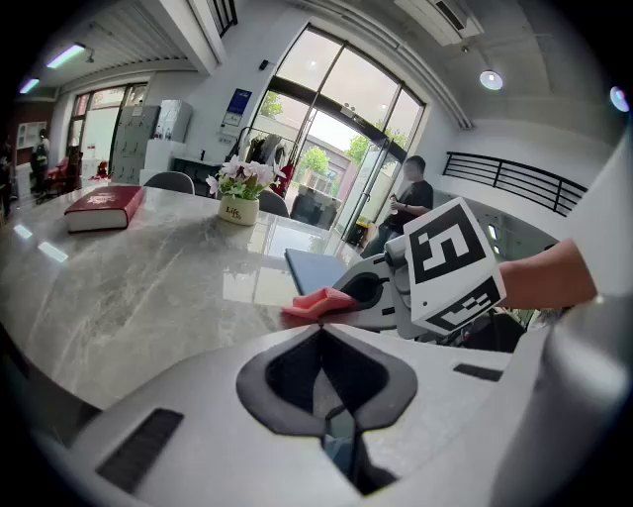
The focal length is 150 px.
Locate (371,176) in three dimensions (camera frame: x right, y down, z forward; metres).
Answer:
(1.115, -1.560, 2.830)

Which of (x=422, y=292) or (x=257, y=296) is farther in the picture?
(x=257, y=296)

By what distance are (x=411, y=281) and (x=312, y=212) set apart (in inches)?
87.92

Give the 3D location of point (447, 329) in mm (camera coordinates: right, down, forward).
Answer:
(108, 65, 93)

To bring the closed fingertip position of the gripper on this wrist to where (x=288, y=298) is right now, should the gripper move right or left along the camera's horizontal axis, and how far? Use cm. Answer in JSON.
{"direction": "left", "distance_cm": 5.7}

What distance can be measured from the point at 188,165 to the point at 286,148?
1781 mm

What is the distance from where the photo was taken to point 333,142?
2904 millimetres

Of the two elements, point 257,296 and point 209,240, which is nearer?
point 257,296

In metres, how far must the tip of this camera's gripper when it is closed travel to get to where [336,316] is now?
0.066

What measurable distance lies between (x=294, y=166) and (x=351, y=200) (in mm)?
1457

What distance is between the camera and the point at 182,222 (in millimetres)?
302

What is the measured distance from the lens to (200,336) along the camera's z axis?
0.127 meters

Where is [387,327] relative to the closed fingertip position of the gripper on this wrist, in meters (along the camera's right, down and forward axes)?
(0.058, 0.018, 0.015)

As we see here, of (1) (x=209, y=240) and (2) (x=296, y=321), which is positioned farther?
(1) (x=209, y=240)

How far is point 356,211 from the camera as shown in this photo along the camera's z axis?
3.071 m

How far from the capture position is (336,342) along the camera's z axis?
0.084m

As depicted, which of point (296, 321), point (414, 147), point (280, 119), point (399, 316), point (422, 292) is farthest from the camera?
point (414, 147)

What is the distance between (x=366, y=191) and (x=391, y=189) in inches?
47.00

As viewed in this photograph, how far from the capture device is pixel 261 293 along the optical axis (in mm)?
225

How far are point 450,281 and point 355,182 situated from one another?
3.699 meters

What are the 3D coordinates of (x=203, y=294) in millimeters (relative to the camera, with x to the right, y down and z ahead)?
(-160, 60, 174)

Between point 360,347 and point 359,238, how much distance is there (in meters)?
3.663

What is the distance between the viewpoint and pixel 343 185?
3464 mm

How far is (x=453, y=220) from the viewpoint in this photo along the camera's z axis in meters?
0.088

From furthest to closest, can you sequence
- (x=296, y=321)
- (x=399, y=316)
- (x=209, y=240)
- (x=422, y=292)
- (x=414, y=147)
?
(x=414, y=147) → (x=209, y=240) → (x=296, y=321) → (x=399, y=316) → (x=422, y=292)

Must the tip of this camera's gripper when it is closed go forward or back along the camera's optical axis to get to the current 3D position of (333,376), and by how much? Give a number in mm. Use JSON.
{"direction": "back", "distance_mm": 27}

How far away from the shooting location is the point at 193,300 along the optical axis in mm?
160
